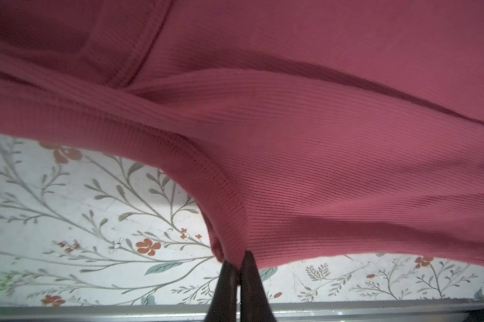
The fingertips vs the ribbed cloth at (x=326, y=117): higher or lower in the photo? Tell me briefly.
The fingertips are lower in the photo.
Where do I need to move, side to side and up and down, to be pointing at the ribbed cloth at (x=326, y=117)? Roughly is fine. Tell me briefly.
It needs 0.04 meters right and 0.06 meters up.
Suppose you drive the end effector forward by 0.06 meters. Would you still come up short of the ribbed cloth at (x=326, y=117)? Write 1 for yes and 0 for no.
0
